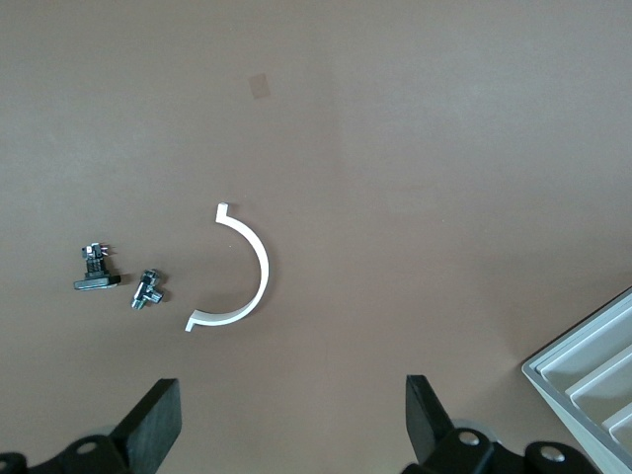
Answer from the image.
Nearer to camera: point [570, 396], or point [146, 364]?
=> point [570, 396]
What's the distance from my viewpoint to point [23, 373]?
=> 0.591m
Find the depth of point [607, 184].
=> 0.532m
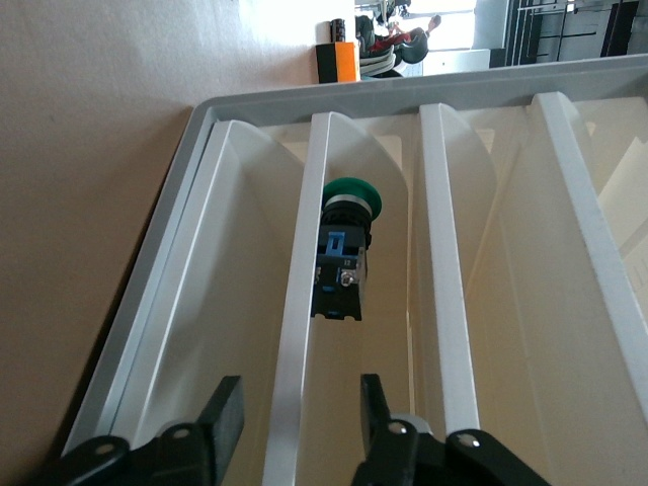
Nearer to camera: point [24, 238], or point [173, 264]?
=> point [24, 238]
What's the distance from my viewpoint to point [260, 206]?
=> 0.299m
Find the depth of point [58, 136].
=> 0.153m
